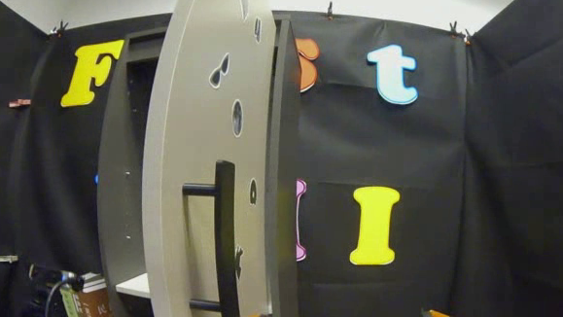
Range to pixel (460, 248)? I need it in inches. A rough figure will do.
The camera is 36 inches from pixel (460, 248).
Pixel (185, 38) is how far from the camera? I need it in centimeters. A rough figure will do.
It's 19 centimeters away.
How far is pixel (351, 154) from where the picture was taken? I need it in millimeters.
980 millimeters.
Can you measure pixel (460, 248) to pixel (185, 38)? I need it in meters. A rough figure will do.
Best guess: 1.10 meters.
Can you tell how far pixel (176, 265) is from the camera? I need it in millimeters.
Looks like 179 millimeters.
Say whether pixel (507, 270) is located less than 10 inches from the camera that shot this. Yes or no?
No.
